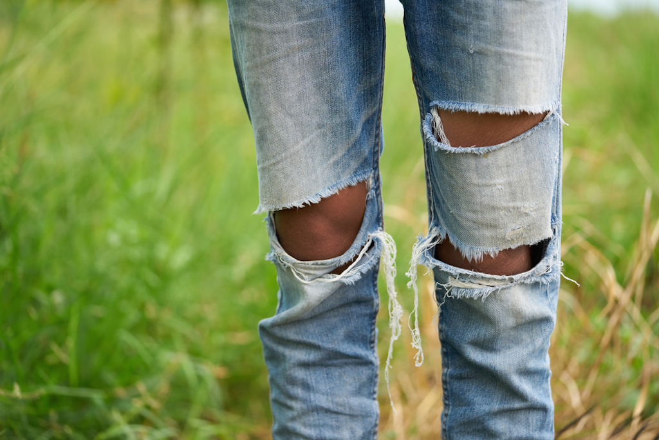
Identify the one closer to the camera: the spot at (47, 345) or the torn knee hole @ (481, 127). Reply in plain English.
Closer: the torn knee hole @ (481, 127)
Quick one: depth of the white frayed thread @ (392, 298)? Report lengths in mm. Reply in plain English.
The camera is 982 millimetres from the white frayed thread @ (392, 298).
Range to the spot at (529, 171)? Report lengths in mm. Reply in plain English.
Estimated at 829 millimetres.
Is the gap between the camera and the spot at (452, 363) smaller than 2000 millimetres? Reply YES or NO.
YES.
